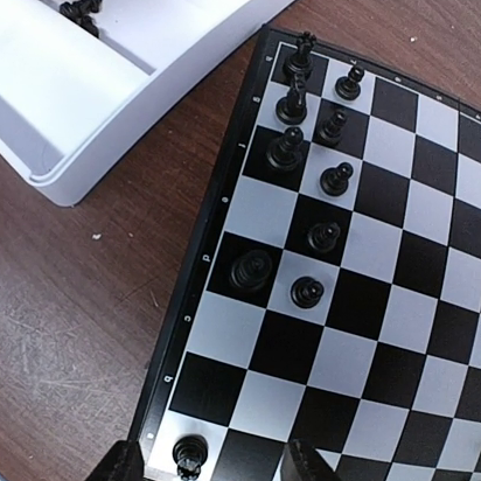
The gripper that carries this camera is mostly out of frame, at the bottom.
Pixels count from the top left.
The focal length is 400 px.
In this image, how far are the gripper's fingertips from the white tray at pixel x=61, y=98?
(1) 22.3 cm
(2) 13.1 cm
(1)
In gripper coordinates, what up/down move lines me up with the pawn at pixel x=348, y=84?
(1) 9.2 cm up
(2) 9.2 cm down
(1)
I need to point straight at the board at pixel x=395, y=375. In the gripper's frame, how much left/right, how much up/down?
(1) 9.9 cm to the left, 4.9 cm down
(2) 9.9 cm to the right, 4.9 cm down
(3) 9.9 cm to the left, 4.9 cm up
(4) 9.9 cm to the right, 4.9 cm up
(2)
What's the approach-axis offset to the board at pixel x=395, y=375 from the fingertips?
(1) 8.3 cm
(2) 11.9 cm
(1)
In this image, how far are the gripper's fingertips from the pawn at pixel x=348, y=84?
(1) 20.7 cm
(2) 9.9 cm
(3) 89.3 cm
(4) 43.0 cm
(1)
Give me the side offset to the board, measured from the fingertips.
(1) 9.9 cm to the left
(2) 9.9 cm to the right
(2)
